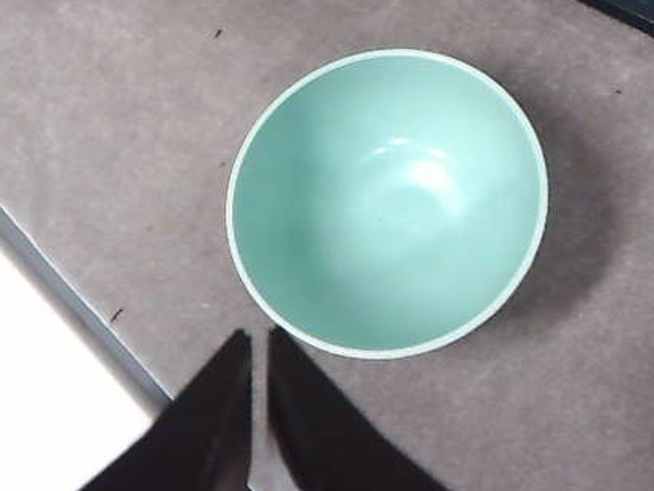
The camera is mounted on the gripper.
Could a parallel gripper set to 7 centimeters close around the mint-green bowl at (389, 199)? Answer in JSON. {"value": false}
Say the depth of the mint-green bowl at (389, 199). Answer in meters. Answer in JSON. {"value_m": 0.318}
